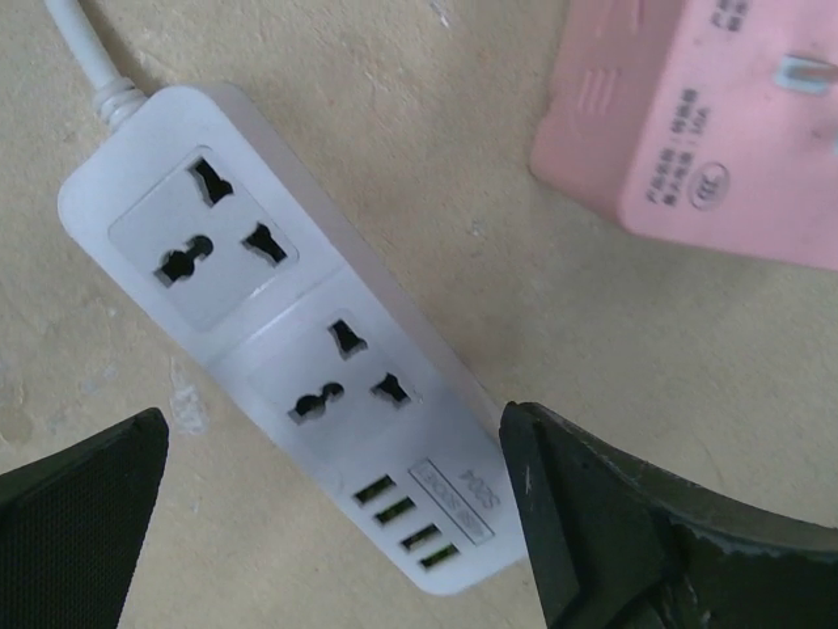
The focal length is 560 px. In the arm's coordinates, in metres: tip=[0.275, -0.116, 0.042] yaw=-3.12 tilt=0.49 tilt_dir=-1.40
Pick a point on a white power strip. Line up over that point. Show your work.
White power strip: at (200, 215)
Where the gripper would land: (344, 408)
Error right in the picture ≈ -0.033 m
Error up in the picture ≈ 0.051 m
Picture right, in the arm's axes = (cos(yaw), sin(yaw)) = (cos(-3.12), sin(-3.12)) = (-1.000, -0.022)
Picture up, in the arm's axes = (-sin(yaw), cos(yaw)) = (0.022, -1.000)
Move = error right × picture right + error up × picture up = -0.033 × (-1.000, -0.022) + 0.051 × (0.022, -1.000) = (0.034, -0.050) m
New position = tip + move = (0.275, -0.116) + (0.034, -0.050) = (0.309, -0.166) m
Length of the move = √(0.034² + (-0.050)²) = 0.060 m
Lined up already (within 0.02 m)? 0.060 ≥ 0.02, so no
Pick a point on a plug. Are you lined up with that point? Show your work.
Plug: at (726, 136)
Where the gripper would land: (344, 408)
Error right in the picture ≈ 0.068 m
Error up in the picture ≈ 0.072 m
Picture right, in the arm's axes = (cos(yaw), sin(yaw)) = (cos(-3.12), sin(-3.12)) = (-1.000, -0.022)
Picture up, in the arm's axes = (-sin(yaw), cos(yaw)) = (0.022, -1.000)
Move = error right × picture right + error up × picture up = 0.068 × (-1.000, -0.022) + 0.072 × (0.022, -1.000) = (-0.066, -0.073) m
New position = tip + move = (0.275, -0.116) + (-0.066, -0.073) = (0.209, -0.189) m
Length of the move = √((-0.066)² + (-0.073)²) = 0.098 m
Lined up (within 0.02 m)? 0.098 ≥ 0.02, so no
